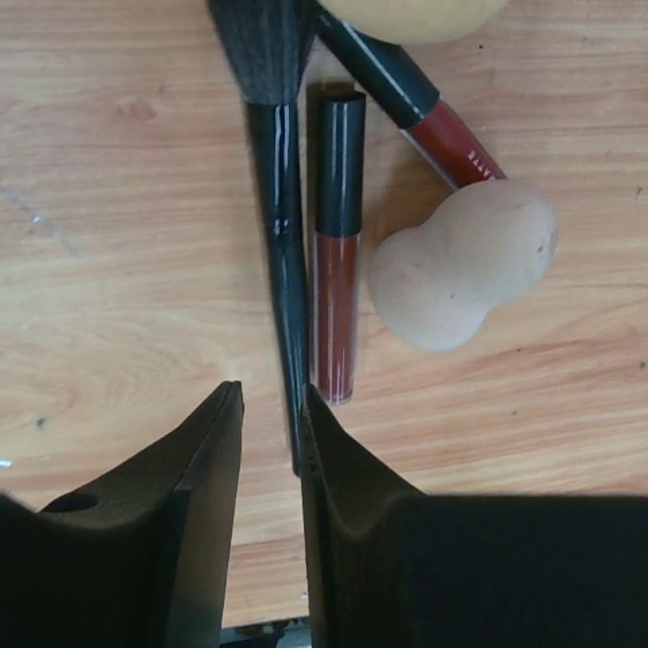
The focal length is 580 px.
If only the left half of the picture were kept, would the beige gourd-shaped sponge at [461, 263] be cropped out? yes
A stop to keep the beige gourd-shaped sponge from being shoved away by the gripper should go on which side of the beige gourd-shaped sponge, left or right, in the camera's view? right
